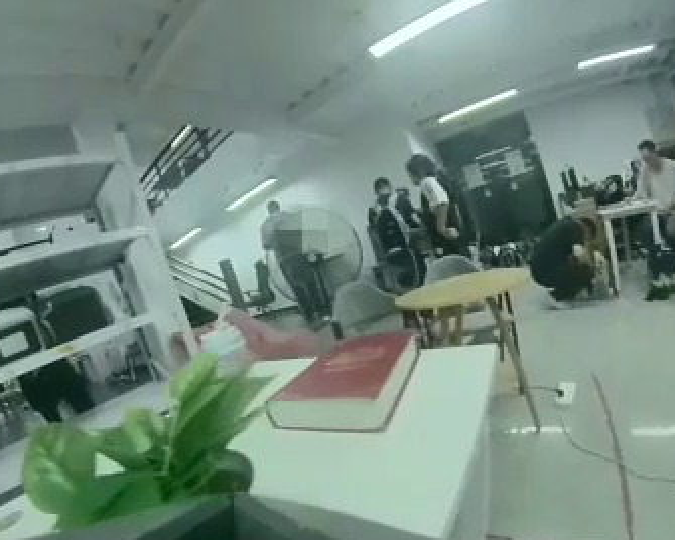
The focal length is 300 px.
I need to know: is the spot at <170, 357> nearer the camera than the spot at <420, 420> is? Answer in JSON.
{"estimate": false}
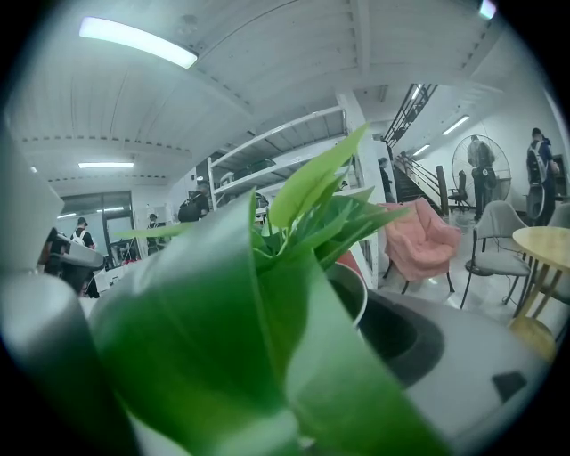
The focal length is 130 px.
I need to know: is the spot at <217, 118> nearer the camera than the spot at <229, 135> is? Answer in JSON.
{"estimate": true}
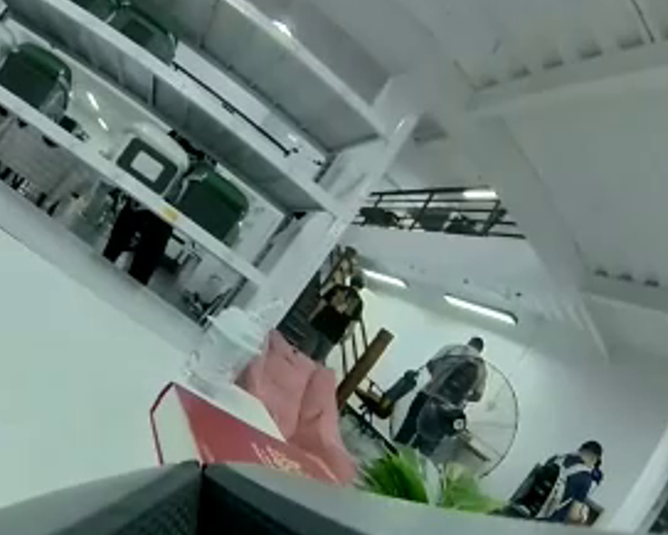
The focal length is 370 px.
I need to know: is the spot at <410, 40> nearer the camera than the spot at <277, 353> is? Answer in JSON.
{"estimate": false}
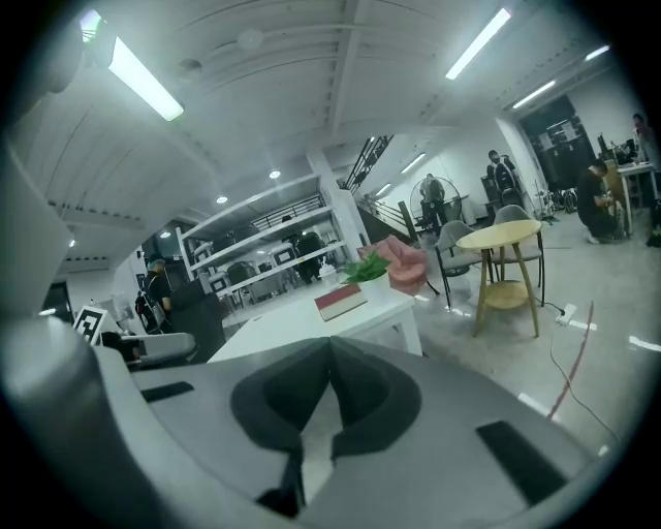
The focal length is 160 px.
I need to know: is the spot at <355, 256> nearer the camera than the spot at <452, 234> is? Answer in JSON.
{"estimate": false}
